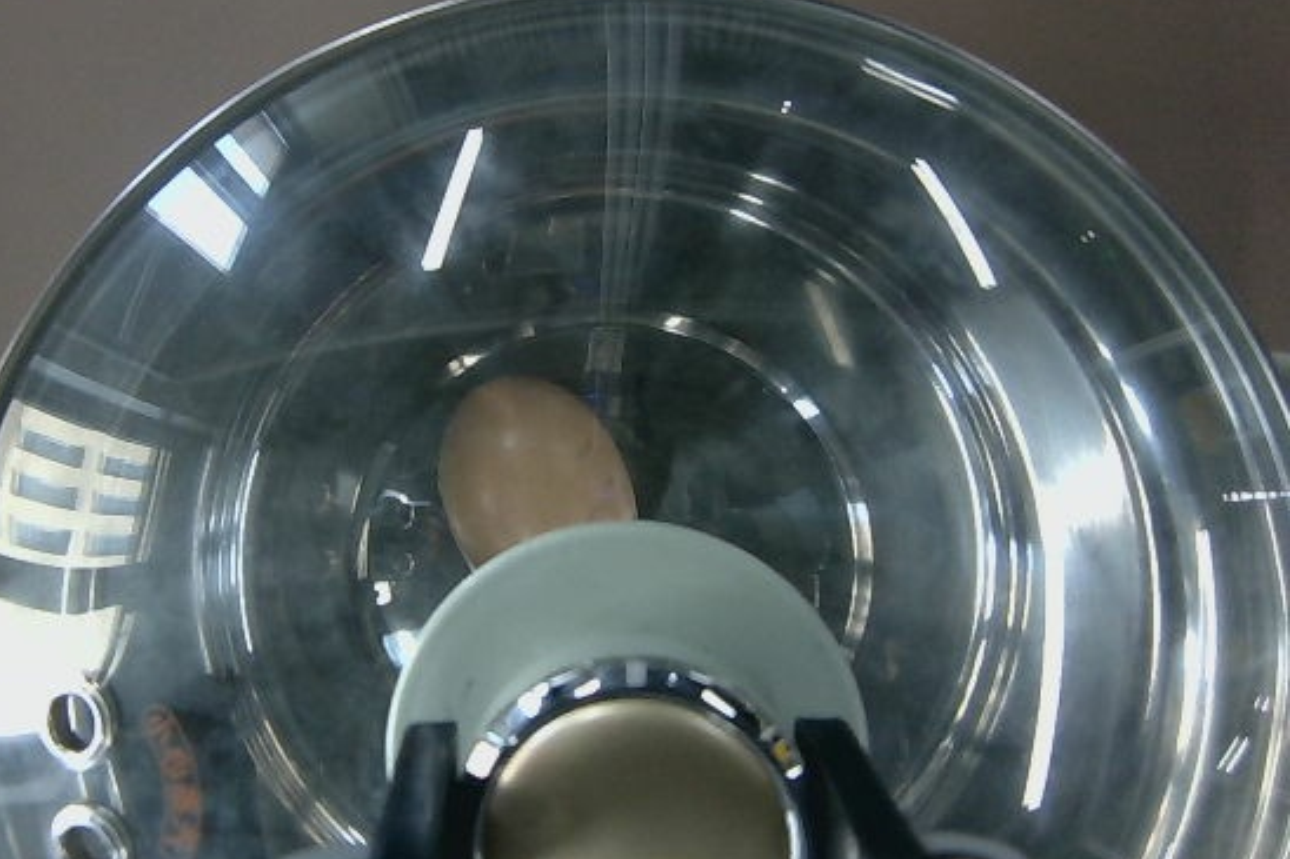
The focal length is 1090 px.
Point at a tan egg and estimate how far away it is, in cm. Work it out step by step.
Position in the image: (528, 462)
Edge pixels: (440, 486), (607, 436)
Size in the image = sqrt((607 - 440)^2 + (486 - 436)^2) = 174 px
True size ≈ 4.1 cm
Depth = focal length * true size / size in the image = 1090 * 4.1 / 174 = 25.7 cm
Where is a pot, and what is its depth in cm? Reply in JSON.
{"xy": [231, 340], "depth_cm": 21.7}
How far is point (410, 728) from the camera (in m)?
0.152
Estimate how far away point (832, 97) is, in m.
0.194
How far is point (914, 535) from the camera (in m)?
0.263
